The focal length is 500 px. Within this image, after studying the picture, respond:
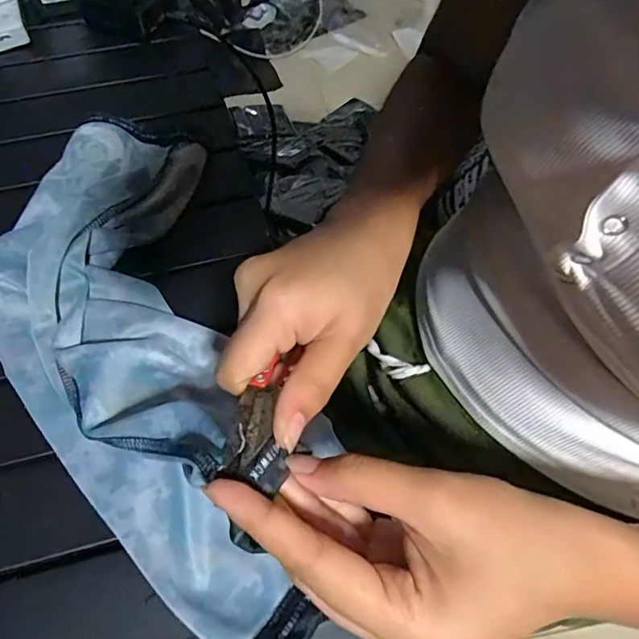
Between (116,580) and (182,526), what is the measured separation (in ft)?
0.140

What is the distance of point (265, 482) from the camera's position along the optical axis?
0.186 meters

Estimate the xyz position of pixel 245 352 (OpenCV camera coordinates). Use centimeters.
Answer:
(-3.2, 1.4, 20.8)

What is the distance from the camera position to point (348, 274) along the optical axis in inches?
8.78

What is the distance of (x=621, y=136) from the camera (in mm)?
201

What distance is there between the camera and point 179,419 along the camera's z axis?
0.773 feet

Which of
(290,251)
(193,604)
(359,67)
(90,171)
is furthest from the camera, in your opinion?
(359,67)

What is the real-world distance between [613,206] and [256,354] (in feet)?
0.487

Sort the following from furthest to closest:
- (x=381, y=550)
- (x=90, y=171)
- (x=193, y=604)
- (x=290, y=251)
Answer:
1. (x=90, y=171)
2. (x=193, y=604)
3. (x=290, y=251)
4. (x=381, y=550)

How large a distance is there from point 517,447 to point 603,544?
15.6 centimetres

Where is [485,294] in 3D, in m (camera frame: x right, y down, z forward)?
(0.101, -0.016, 0.328)

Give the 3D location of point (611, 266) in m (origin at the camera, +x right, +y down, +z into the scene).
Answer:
(0.116, -0.022, 0.219)

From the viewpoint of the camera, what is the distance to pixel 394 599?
0.160m

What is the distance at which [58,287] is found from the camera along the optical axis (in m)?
0.309

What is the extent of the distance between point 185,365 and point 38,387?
0.095 m

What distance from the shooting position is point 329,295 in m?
0.215

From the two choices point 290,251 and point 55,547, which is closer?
point 290,251

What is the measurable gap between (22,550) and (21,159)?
33.4cm

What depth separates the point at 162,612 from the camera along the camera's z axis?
25.8 centimetres

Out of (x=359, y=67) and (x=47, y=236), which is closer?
(x=47, y=236)

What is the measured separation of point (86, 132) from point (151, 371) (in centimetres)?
23.2

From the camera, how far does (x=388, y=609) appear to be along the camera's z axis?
0.521 feet

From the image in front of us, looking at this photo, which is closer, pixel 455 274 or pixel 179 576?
pixel 179 576
